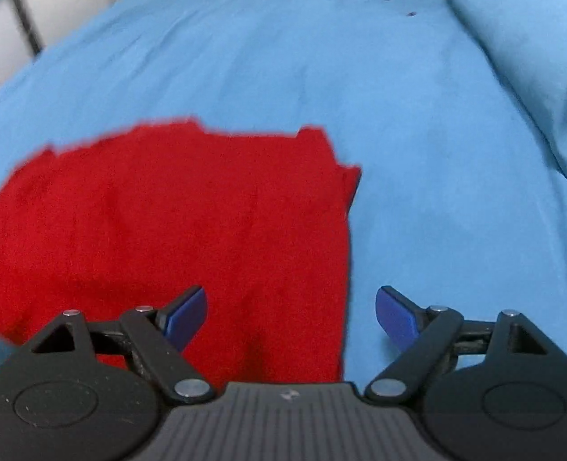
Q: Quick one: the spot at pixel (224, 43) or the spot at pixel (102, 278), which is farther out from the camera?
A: Seen from the camera, of the spot at pixel (102, 278) and the spot at pixel (224, 43) the further one is the spot at pixel (224, 43).
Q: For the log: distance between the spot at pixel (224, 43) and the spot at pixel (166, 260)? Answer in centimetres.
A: The spot at pixel (224, 43) and the spot at pixel (166, 260) are 47.2cm apart.
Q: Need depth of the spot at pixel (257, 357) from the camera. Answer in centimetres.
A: The distance between the camera and the spot at pixel (257, 357) comes out to 20.2cm.
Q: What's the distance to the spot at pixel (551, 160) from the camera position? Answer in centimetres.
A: Relative to the camera, the spot at pixel (551, 160) sits at a depth of 25.5cm.
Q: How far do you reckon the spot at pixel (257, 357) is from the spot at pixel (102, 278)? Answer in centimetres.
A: The distance separating the spot at pixel (257, 357) and the spot at pixel (102, 278) is roughly 15.0cm.
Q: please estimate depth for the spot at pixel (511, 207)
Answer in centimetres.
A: Looking through the camera, the spot at pixel (511, 207) is about 23.7cm away.
